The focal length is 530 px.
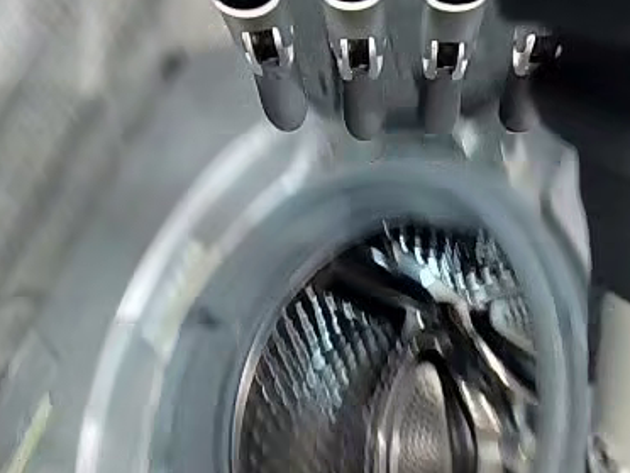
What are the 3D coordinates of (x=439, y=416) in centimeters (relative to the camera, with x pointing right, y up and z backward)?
(17.3, -25.1, -71.2)

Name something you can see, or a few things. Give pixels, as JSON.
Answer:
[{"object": "ribbed steel drum", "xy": [364, 451]}]

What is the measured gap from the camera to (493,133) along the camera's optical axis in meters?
0.33

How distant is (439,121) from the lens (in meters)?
0.18

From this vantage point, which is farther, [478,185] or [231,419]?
[231,419]

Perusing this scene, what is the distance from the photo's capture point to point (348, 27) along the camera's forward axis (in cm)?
15.5

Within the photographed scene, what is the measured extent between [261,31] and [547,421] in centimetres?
22.0

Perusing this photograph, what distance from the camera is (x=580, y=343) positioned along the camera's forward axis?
0.24 m

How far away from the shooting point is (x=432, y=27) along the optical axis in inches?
5.87

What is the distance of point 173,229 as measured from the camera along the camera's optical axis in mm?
503

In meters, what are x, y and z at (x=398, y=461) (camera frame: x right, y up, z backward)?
(0.118, -0.319, -0.730)

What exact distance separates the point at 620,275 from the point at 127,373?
465mm

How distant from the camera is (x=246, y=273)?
46.9 centimetres

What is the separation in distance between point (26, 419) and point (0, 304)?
0.15 metres

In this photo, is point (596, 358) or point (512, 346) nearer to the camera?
point (596, 358)

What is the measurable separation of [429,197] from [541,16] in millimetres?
304

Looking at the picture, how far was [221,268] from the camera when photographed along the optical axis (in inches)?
18.72

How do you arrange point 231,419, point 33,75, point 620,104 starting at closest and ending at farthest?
point 620,104 → point 231,419 → point 33,75
